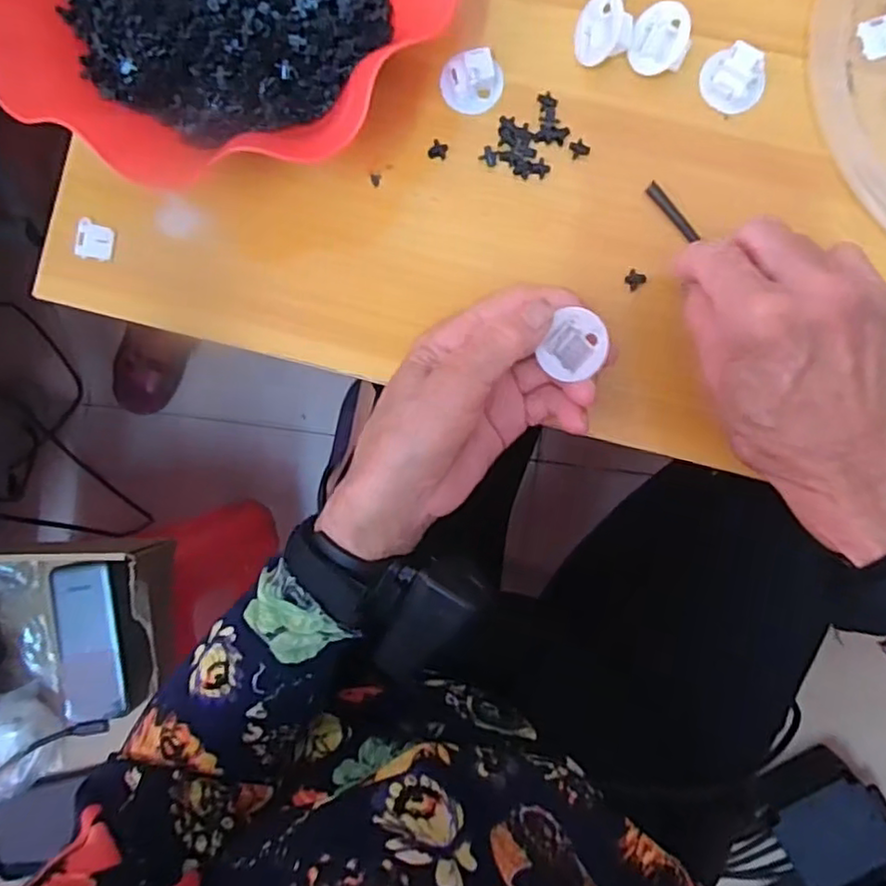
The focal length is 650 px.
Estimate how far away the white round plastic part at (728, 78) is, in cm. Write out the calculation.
Endpoints: (735, 41), (735, 115)
Actual span ≈ 3.7 cm
Span in pixels = 115 − 41 = 74 px
Depth = focal length × actual span ÷ span in pixels = 650 × 3.7 ÷ 74 = 32.5 cm
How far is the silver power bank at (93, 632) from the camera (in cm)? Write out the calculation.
Endpoints: (76, 563), (95, 721)
Actual span ≈ 12.9 cm
Span in pixels = √((95 − 76)² + (721 − 563)²) = 159 px
Depth = focal length × actual span ÷ span in pixels = 650 × 12.9 ÷ 159 = 52.7 cm
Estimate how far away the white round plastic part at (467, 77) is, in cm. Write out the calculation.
Endpoints: (471, 48), (471, 116)
Actual span ≈ 3.5 cm
Span in pixels = 116 − 48 = 68 px
Depth = focal length × actual span ÷ span in pixels = 650 × 3.5 ÷ 68 = 33.5 cm
